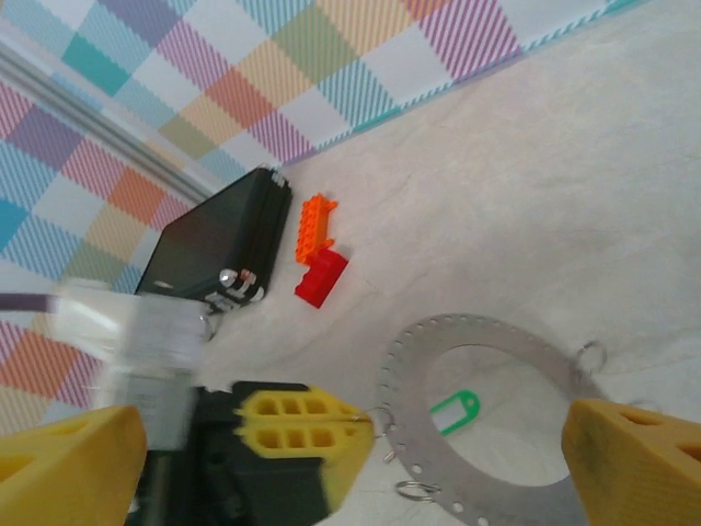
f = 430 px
(1) Exercise: find the lateral displacement from the fingertips to the red block.
Solution: Left: 23 millimetres.
(2) The orange toy at [312, 240], relative to the gripper: left side or right side?
Solution: Left.
(3) After going 850 millimetres forward, am I still short of the orange toy at [312, 240]?
Solution: No.
(4) How much approach distance remains between the fingertips and the red block?
Solution: About 354 millimetres.
